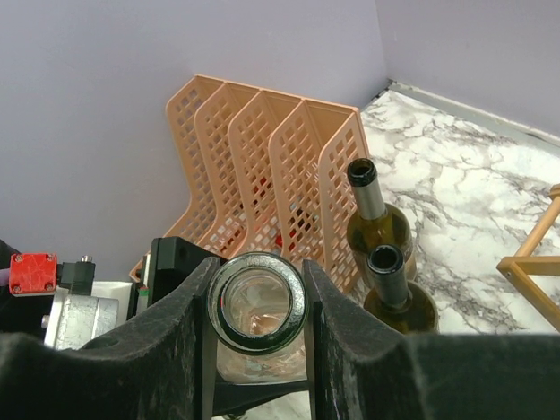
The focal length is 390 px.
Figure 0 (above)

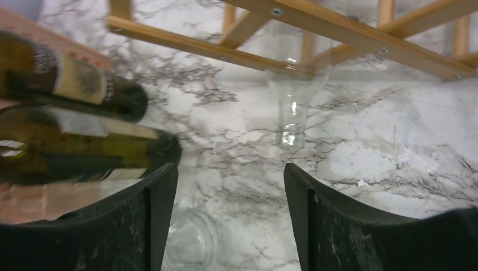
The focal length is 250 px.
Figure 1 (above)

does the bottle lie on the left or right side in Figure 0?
right

